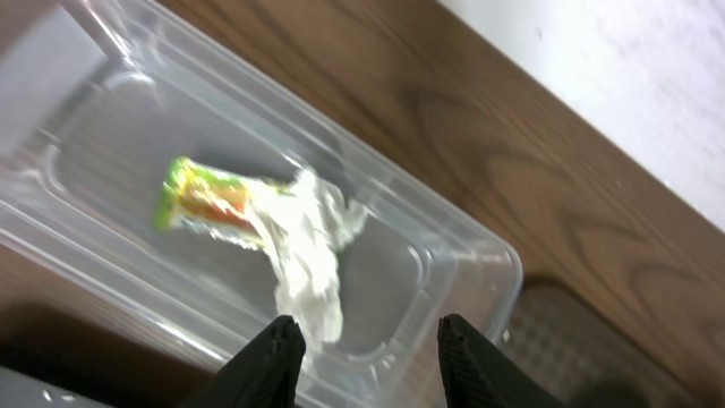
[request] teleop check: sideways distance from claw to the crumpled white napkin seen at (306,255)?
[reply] Should be 38 mm to the left.
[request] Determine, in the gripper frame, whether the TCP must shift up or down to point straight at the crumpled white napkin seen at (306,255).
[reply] You'd move down.
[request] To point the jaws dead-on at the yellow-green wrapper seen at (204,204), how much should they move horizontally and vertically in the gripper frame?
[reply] It's 112 mm to the left and 41 mm down.
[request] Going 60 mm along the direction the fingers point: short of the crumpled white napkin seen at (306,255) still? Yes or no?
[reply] Yes.
